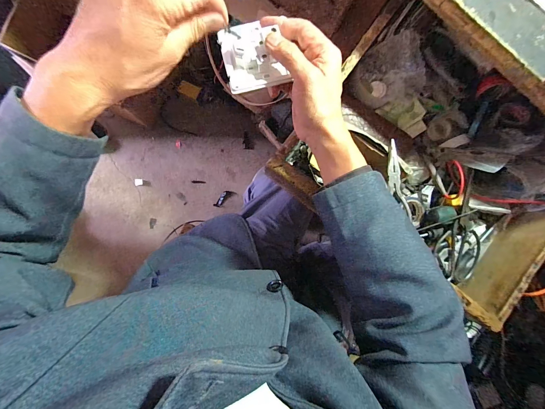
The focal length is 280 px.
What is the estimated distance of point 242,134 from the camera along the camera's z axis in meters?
1.073

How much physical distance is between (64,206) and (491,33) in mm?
469

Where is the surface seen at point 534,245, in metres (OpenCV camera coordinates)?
(0.386, 0.061, 0.407)

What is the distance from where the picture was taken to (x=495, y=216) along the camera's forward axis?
459 mm

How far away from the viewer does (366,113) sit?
438 millimetres

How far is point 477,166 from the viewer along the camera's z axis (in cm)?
40.7

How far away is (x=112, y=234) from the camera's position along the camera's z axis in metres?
0.976

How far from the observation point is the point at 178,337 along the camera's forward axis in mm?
226

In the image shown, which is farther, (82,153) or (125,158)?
(125,158)

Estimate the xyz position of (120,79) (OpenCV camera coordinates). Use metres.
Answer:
(-0.116, -0.095, 0.210)

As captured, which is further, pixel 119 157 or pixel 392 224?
pixel 119 157

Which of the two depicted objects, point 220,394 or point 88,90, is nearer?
point 220,394

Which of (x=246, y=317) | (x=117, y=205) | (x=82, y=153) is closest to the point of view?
(x=82, y=153)

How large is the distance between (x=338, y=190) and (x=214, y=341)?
19.7cm

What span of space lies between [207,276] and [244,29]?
0.311 meters

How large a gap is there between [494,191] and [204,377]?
0.512 metres

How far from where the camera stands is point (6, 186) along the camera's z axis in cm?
22.2

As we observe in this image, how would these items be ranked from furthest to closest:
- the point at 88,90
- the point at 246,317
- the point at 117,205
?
the point at 117,205 → the point at 246,317 → the point at 88,90

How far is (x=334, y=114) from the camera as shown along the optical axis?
300mm

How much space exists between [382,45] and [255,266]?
0.401 meters

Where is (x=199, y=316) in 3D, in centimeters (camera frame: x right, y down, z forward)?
(-6.5, 10.1, 24.9)

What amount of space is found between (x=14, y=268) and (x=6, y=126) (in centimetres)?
11.7

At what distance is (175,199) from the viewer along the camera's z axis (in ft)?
3.375
